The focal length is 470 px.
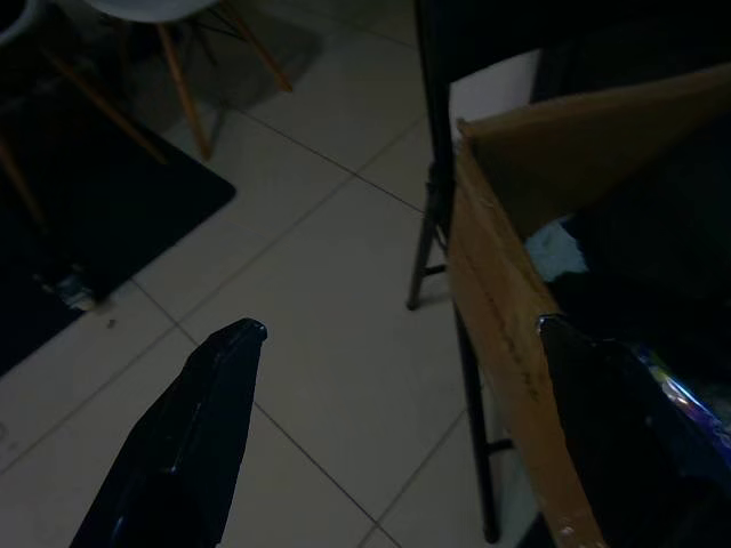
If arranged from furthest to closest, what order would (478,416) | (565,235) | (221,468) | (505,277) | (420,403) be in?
1. (420,403)
2. (478,416)
3. (565,235)
4. (505,277)
5. (221,468)

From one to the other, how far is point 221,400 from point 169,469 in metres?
0.017

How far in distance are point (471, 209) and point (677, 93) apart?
0.582 ft

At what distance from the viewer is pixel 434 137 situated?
47.2 centimetres

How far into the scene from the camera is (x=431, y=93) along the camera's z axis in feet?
1.428

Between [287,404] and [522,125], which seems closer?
[522,125]

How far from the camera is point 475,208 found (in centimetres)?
33.2

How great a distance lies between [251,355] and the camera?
0.103 meters

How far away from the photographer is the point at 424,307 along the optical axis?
901 mm

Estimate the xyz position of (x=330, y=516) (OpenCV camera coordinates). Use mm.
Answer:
(-65, 390, 748)

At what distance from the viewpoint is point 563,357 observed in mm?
96

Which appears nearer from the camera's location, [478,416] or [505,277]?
[505,277]

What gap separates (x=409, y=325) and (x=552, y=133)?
0.563 m

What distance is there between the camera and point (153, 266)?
1086 millimetres

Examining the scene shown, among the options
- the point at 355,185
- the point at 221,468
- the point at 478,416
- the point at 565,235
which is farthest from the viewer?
the point at 355,185

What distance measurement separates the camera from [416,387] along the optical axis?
825 millimetres

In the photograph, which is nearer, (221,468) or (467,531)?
(221,468)

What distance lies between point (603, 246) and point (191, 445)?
1.423ft

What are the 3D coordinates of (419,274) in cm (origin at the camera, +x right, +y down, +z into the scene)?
(8.5, 0.2, 82.6)

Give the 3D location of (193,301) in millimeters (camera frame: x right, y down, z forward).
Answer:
(-384, 61, 1010)

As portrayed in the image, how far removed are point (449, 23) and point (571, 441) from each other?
38.3cm

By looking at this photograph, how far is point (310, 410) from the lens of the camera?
828mm

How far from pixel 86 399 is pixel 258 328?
100.9 cm
